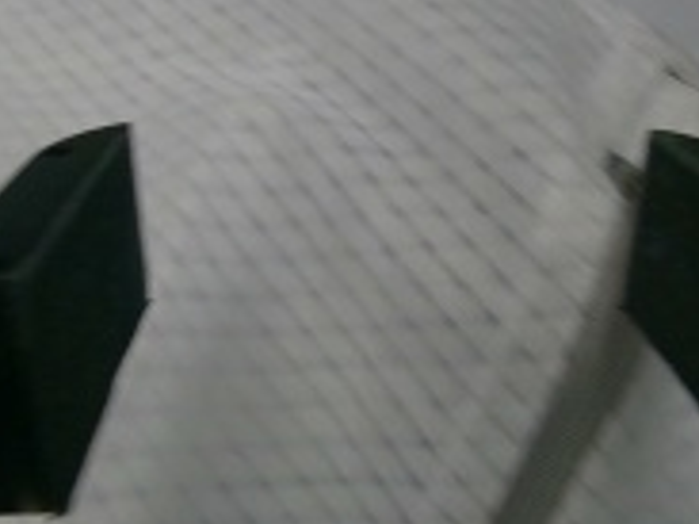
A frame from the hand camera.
**ok so the point at x=5, y=468 and the point at x=204, y=242, which one is further away from the camera in this shot
Answer in a sentence.**
Of the pair the point at x=5, y=468 and the point at x=204, y=242, the one farther out is the point at x=204, y=242.

**What's the range from the camera to the point at x=36, y=97? Roughly is fine. Tell me briefly.**
The point at x=36, y=97 is at a depth of 0.19 meters.

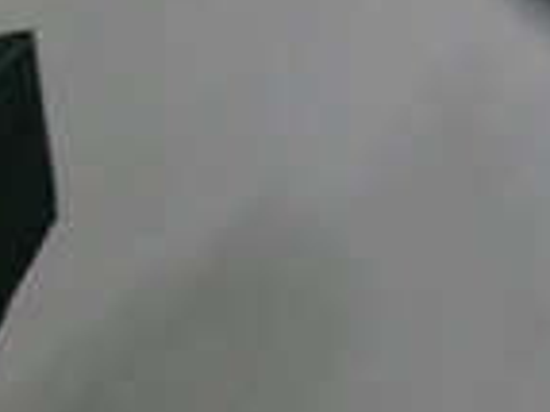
**What's the range from the camera to the point at x=448, y=232? Roughly is fine. Tell me briefly.**
The point at x=448, y=232 is at a depth of 0.15 meters.

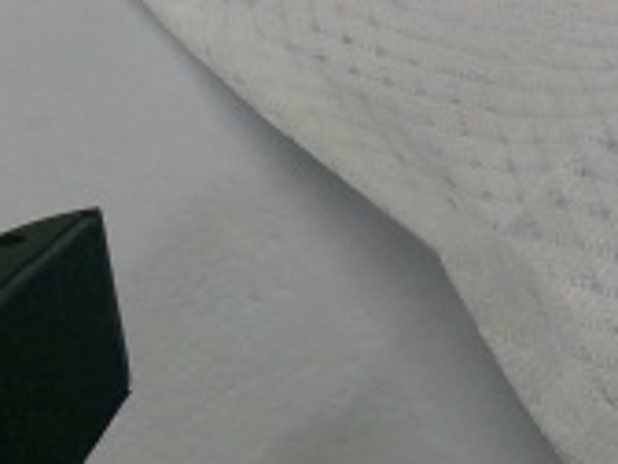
**What's the range from the camera to the point at x=222, y=60? Roughly is fine. Tell me briefly.**
The point at x=222, y=60 is at a depth of 0.17 meters.

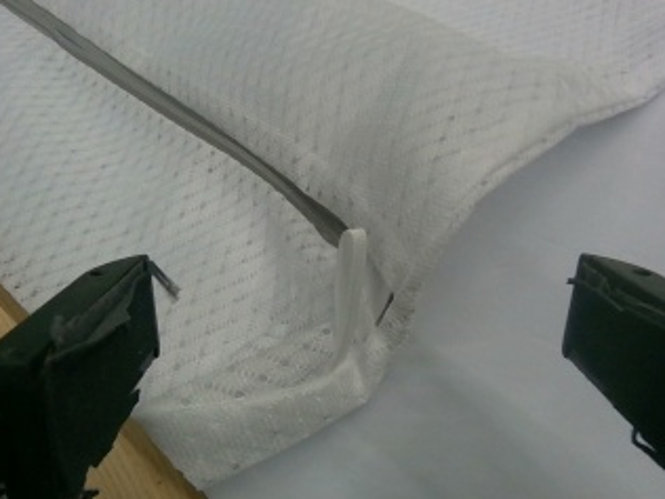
**What's the range from the camera to the point at x=375, y=74? Roughly is fine. Tell me briefly.**
The point at x=375, y=74 is at a depth of 0.15 meters.

